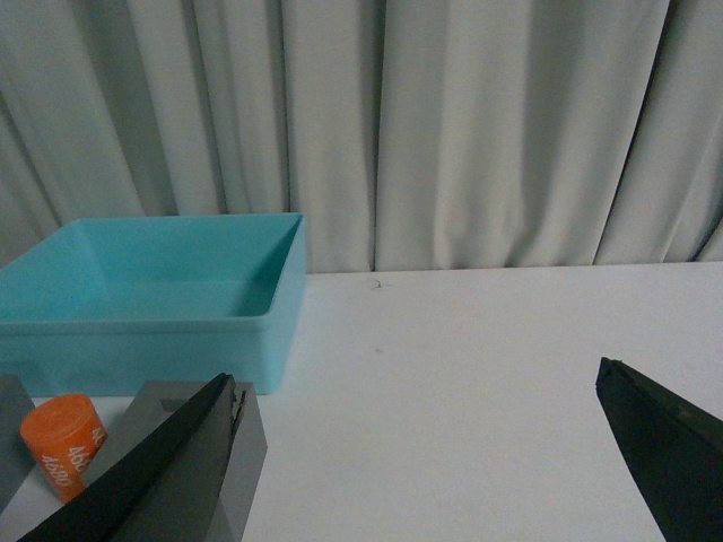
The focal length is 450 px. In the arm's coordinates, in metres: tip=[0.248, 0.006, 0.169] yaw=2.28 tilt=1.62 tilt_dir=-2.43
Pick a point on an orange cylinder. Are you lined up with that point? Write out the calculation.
Orange cylinder: at (63, 442)
Going straight down, the gripper lands: below the image
Gap right in the image: about -0.228 m
Gap up in the image: about 0.148 m
Image right, in the arm's axes = (cos(yaw), sin(yaw)) = (cos(2.28), sin(2.28)) = (-0.651, 0.759)
Image up, in the arm's axes = (-sin(yaw), cos(yaw)) = (-0.759, -0.651)
Move = gap right * image right + gap up * image up = -0.228 * (-0.651, 0.759) + 0.148 * (-0.759, -0.651) = (0.036, -0.269) m
Goal = tip + move = (0.248, 0.006) + (0.036, -0.269) = (0.284, -0.263) m
Length of the move = sqrt(0.036^2 + (-0.269)^2) = 0.271 m
Lined up (within 0.02 m)? 0.271 >= 0.02, so no
